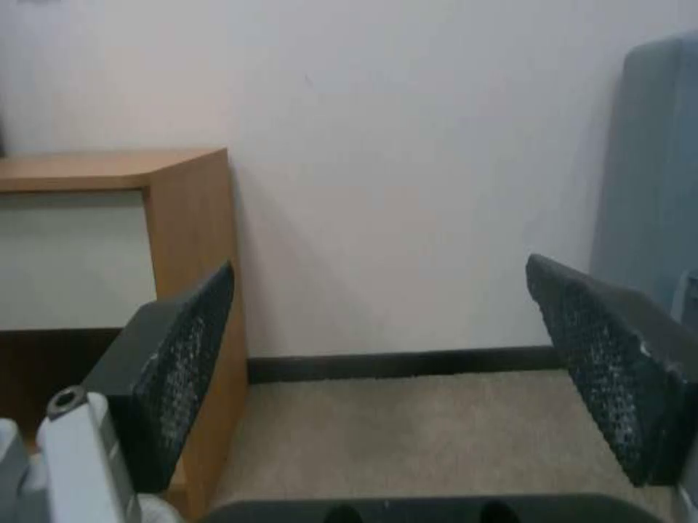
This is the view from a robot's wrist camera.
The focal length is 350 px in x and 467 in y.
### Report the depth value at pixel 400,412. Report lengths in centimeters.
80.3 centimeters

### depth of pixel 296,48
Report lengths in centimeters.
70.7 centimeters

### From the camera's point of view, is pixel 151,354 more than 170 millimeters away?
no

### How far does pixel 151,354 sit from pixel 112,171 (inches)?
20.1 inches

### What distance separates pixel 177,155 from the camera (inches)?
25.1 inches

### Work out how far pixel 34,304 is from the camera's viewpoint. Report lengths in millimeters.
495 millimeters

